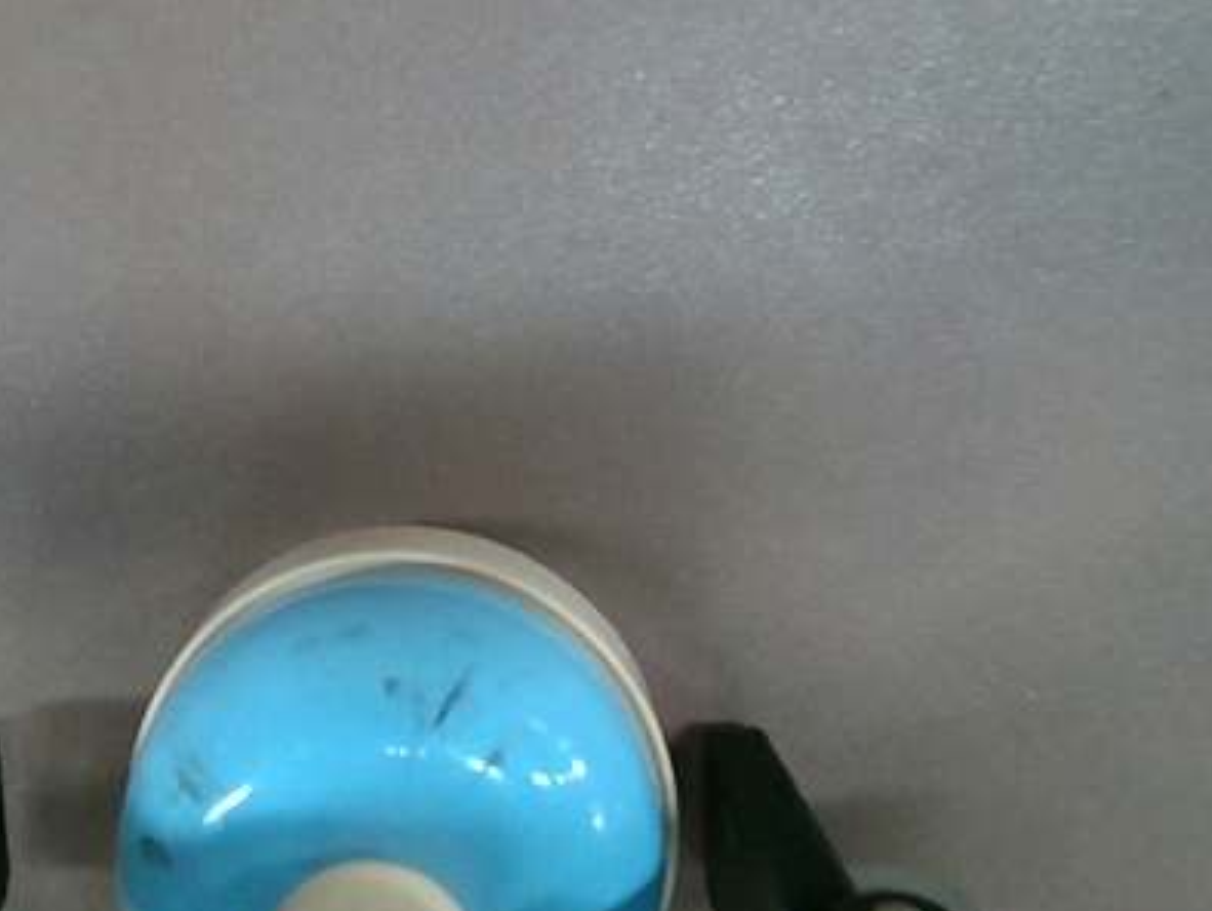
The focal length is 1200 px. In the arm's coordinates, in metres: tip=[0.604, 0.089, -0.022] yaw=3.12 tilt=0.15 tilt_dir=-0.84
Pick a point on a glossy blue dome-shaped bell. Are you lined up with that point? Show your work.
Glossy blue dome-shaped bell: at (398, 807)
Going straight down, the gripper lands at: (353, 755)
Offset right in the image ≈ 0.013 m
Offset up in the image ≈ 0.015 m (measured in the arm's xy plane; from this camera angle, the point appears below the landing spot)
Image right, in the arm's axes = (cos(yaw), sin(yaw)) = (cos(3.12), sin(3.12)) = (-1.000, 0.022)
Image up, in the arm's axes = (-sin(yaw), cos(yaw)) = (-0.022, -1.000)
Move = offset right * image right + offset up * image up = 0.013 * (-1.000, 0.022) + 0.015 * (-0.022, -1.000) = (-0.013, -0.015) m
Target = tip + move = (0.604, 0.089) + (-0.013, -0.015) = (0.591, 0.074) m
Length of the move = sqrt((-0.013)^2 + (-0.015)^2) = 0.01985 m
Lined up (within 0.02 m)? 0.01985 < 0.02, so yes
